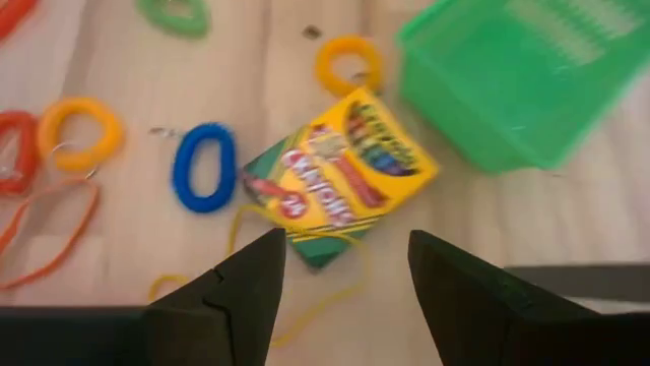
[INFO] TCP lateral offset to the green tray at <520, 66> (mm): 144 right
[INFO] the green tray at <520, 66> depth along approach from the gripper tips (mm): 178
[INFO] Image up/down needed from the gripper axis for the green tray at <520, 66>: up
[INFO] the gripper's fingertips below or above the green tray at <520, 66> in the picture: below
